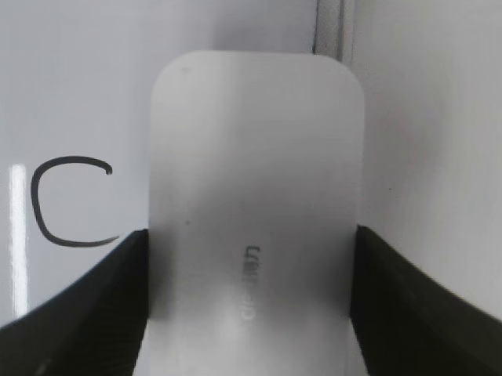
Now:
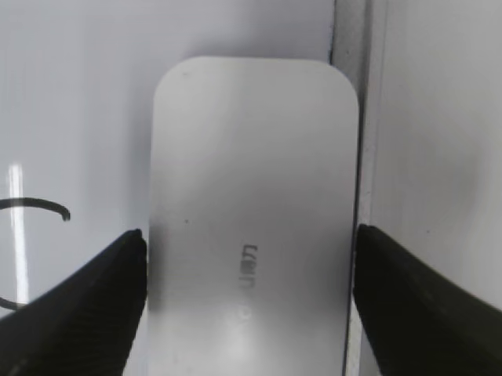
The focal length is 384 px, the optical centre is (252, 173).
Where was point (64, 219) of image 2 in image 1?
[107, 173]
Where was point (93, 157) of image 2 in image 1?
[129, 124]
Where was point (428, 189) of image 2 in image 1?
[387, 153]
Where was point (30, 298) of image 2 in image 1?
[75, 236]
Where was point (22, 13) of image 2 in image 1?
[77, 12]
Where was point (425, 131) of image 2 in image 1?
[385, 108]
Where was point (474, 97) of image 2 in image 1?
[422, 83]
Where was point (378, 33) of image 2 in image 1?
[349, 32]
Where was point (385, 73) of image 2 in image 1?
[355, 63]
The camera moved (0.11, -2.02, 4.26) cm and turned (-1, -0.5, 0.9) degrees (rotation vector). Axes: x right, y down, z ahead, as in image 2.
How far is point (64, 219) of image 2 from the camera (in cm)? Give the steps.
In image 1: (107, 173)
Lens distortion: small
Without the rotation = (107, 173) rotated by (1, 0.5, -0.9) degrees = (111, 169)
Disparity in y = 169 − 219 = -50 px
Pixels from centre = 169 − 173 = -4 px
Depth = (focal length × move down − pixels from centre × move ahead) / disparity = (384 × (-2.02) − (-4) × 4.26) / (-50) = (-775.68 − (-17.04)) / (-50) = -758.64 / (-50) = 15.2 cm
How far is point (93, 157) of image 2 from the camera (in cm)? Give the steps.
In image 1: (129, 124)
Lens distortion: small
Without the rotation = (129, 124) rotated by (1, 0.5, -0.9) degrees = (132, 119)
Disparity in x = 132 − 93 = 39 px
Pixels from centre = 132 − 252 = -120 px
Depth = (focal length × move right − pixels from centre × move ahead) / disparity = (384 × 0.11 − (-120) × 4.26) / 39 = (42.24 − (-511.2)) / 39 = 553.44 / 39 = 14.2 cm
